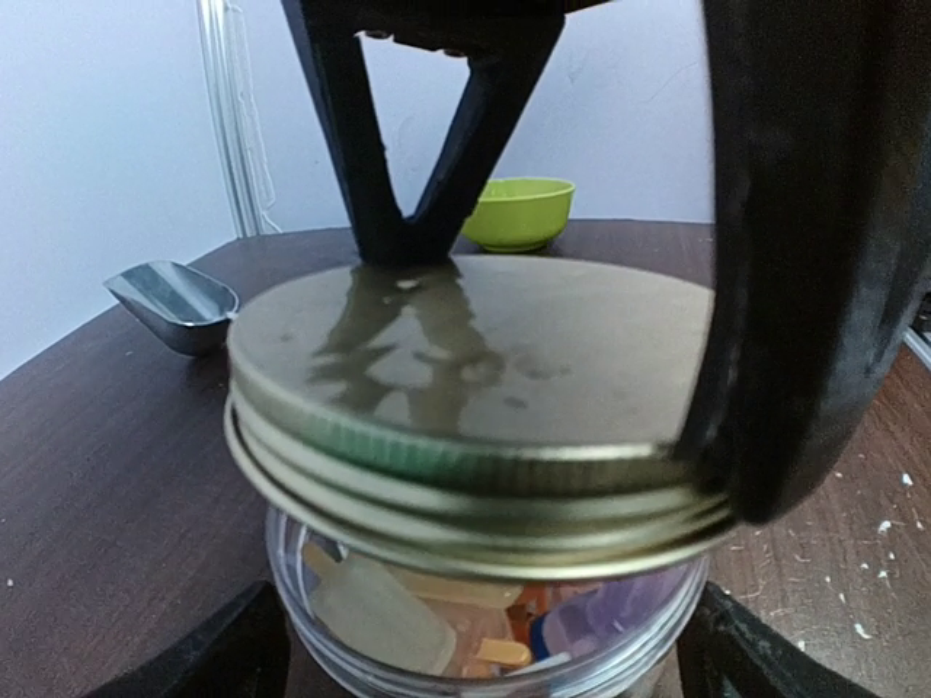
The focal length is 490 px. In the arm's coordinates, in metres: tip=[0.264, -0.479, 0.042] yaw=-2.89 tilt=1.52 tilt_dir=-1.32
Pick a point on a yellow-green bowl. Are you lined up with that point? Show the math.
Yellow-green bowl: at (518, 214)
Spot straight below the gripper: (483, 618)
Offset right in the picture: about 0.031 m
Offset up in the picture: about 0.324 m
Picture right, in the arm's axes = (cos(yaw), sin(yaw)) = (cos(-2.89), sin(-2.89)) = (-0.969, -0.249)
Picture up, in the arm's axes = (-sin(yaw), cos(yaw)) = (0.249, -0.969)
Move = offset right * picture right + offset up * picture up = 0.031 * (-0.969, -0.249) + 0.324 * (0.249, -0.969) = (0.051, -0.322) m
Target = tip + move = (0.264, -0.479) + (0.051, -0.322) = (0.315, -0.801) m
Distance to move = sqrt(0.051^2 + (-0.322)^2) = 0.326 m
Lined up (within 0.02 m)? 0.326 >= 0.02, so no
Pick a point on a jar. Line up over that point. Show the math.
Jar: at (602, 636)
Spot straight below the gripper: (483, 618)
Offset right in the picture: about 0.021 m
Offset up in the picture: about -0.018 m
Picture right, in the arm's axes = (cos(yaw), sin(yaw)) = (cos(-2.89), sin(-2.89)) = (-0.969, -0.249)
Picture up, in the arm's axes = (-sin(yaw), cos(yaw)) = (0.249, -0.969)
Move = offset right * picture right + offset up * picture up = 0.021 * (-0.969, -0.249) + (-0.018) * (0.249, -0.969) = (-0.025, 0.012) m
Target = tip + move = (0.264, -0.479) + (-0.025, 0.012) = (0.239, -0.467) m
Distance to move = sqrt((-0.025)^2 + 0.012^2) = 0.028 m
Lined up before moving (within 0.02 m)? 0.028 >= 0.02, so no
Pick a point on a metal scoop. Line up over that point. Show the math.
Metal scoop: at (185, 306)
Spot straight below the gripper: (483, 618)
Offset right in the picture: about -0.203 m
Offset up in the picture: about 0.219 m
Picture right, in the arm's axes = (cos(yaw), sin(yaw)) = (cos(-2.89), sin(-2.89)) = (-0.969, -0.249)
Picture up, in the arm's axes = (-sin(yaw), cos(yaw)) = (0.249, -0.969)
Move = offset right * picture right + offset up * picture up = -0.203 * (-0.969, -0.249) + 0.219 * (0.249, -0.969) = (0.251, -0.162) m
Target = tip + move = (0.264, -0.479) + (0.251, -0.162) = (0.515, -0.641) m
Distance to move = sqrt(0.251^2 + (-0.162)^2) = 0.299 m
Lined up before moving (within 0.02 m)? 0.299 >= 0.02, so no
